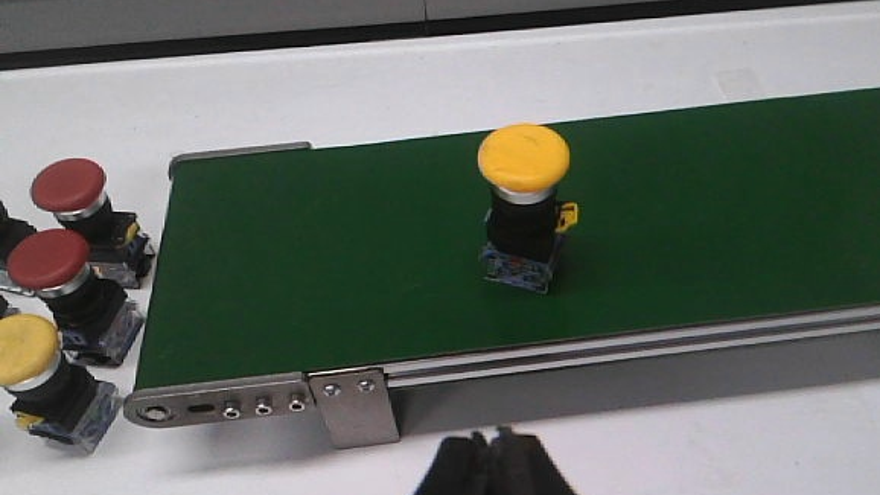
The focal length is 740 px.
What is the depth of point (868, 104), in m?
0.431
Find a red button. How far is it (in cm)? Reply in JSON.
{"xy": [66, 186], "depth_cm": 40.2}
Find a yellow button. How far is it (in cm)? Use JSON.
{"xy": [522, 157], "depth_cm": 30.7}
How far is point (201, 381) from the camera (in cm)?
33.2
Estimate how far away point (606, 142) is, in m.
0.419
